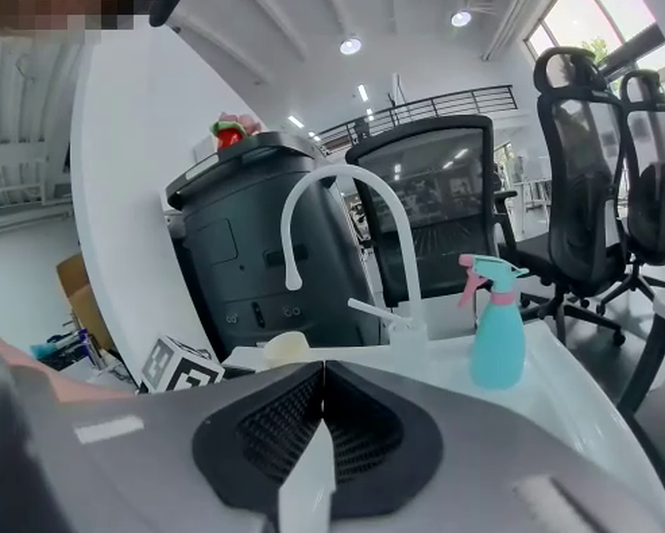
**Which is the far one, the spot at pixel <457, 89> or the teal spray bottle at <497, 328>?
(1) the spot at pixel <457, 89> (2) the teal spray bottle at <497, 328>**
1

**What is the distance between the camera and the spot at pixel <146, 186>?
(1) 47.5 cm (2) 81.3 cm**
1

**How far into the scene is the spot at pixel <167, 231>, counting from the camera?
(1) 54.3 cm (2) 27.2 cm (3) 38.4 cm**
1

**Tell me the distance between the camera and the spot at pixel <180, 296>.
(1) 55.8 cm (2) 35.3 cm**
1

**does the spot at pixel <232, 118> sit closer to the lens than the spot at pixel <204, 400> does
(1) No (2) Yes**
1

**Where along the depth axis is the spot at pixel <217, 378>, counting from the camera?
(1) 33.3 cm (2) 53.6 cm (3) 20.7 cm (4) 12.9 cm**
3

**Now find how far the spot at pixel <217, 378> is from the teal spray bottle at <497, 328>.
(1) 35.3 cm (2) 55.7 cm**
1

